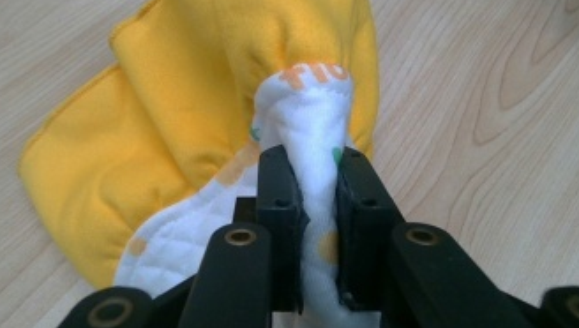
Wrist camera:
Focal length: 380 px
1. Where in the image can you see the cloth? Write "None" for anything that's not in the picture.
[311, 133]
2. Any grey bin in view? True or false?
False
3. How far from the camera would you say pixel [156, 260] is, in centimeters? Reply in plain English.
It's roughly 11.9 cm from the lens.
4. What is the direct line distance between pixel [473, 193] and pixel [23, 13], in centimeters? Reply in plain English.
It's about 25.9 cm.
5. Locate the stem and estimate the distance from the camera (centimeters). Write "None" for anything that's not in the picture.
None
